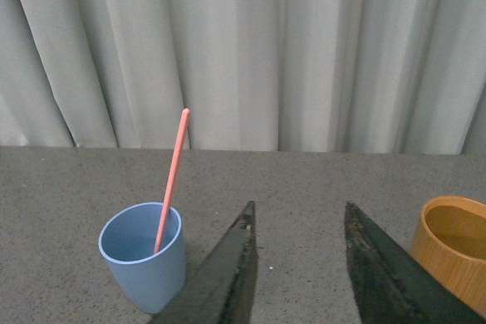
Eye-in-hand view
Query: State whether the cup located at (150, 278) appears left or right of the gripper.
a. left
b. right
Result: a. left
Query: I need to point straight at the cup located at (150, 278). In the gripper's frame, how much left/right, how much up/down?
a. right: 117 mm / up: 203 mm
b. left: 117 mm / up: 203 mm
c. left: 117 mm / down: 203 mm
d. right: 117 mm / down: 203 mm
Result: c. left: 117 mm / down: 203 mm
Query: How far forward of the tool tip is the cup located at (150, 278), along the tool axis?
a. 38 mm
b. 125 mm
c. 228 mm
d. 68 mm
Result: b. 125 mm
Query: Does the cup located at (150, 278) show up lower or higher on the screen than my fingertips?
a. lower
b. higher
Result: a. lower
